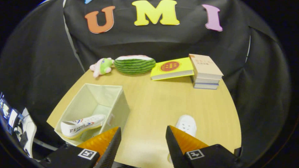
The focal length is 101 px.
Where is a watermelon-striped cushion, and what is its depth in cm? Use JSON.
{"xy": [134, 64], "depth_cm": 62.7}
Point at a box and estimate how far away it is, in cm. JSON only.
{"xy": [116, 100], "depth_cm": 33.0}
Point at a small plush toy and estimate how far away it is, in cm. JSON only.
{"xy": [101, 66], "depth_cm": 69.6}
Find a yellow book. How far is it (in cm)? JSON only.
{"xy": [171, 68], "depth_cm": 60.0}
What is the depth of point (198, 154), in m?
0.062
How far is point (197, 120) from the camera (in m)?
0.396
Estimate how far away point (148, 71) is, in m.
0.731
